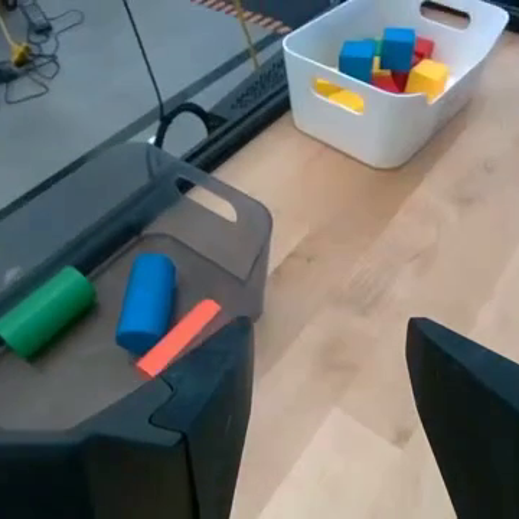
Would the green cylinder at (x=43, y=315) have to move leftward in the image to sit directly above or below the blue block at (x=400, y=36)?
no
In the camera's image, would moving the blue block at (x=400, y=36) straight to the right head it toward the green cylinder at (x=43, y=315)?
no
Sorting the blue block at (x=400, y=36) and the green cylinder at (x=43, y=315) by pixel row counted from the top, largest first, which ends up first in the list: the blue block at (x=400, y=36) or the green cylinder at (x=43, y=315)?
the green cylinder
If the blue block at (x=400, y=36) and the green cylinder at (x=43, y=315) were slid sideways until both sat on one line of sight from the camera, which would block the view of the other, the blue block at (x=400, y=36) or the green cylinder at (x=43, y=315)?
the green cylinder
